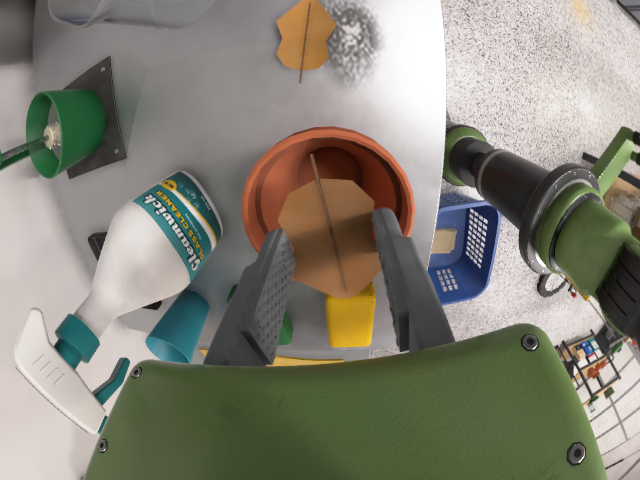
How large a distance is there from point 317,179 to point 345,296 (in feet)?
0.266

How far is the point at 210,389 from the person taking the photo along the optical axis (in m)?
0.045

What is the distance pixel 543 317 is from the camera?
1.670 meters

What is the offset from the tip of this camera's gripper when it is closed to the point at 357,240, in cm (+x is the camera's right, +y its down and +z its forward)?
(1.3, 0.8, -1.0)

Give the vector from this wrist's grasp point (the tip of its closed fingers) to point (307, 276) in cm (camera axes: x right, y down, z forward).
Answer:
(-1.4, 2.9, 0.4)

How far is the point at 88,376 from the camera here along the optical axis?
0.324 metres

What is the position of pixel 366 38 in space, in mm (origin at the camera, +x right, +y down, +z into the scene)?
(45, -195, 189)

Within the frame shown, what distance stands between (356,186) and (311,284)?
66 mm

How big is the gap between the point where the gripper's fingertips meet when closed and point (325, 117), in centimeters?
14.7

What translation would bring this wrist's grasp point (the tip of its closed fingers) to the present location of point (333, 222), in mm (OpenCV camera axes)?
(0, -2, -9)

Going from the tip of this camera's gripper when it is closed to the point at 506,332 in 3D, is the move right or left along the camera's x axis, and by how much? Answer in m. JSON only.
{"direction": "right", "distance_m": 0.031}

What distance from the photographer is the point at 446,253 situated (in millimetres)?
1359

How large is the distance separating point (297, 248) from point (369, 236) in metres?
0.039

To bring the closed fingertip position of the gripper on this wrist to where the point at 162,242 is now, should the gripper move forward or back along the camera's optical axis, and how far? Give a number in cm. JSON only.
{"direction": "forward", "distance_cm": 5.0}

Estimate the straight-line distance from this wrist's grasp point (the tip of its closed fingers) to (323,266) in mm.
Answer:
24

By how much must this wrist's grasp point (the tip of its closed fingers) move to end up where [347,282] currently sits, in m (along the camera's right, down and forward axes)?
(0.010, 0.034, 0.012)

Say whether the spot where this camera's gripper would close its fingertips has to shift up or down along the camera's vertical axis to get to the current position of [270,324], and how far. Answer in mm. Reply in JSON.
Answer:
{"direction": "down", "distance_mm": 40}

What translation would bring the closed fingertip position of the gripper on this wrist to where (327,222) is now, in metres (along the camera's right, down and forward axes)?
(-0.003, -0.002, -0.010)

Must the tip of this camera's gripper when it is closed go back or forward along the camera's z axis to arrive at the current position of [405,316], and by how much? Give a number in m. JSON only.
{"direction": "back", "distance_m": 0.077}

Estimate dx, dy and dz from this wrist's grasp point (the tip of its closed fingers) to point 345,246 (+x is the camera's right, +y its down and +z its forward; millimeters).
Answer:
(7, 11, -4)
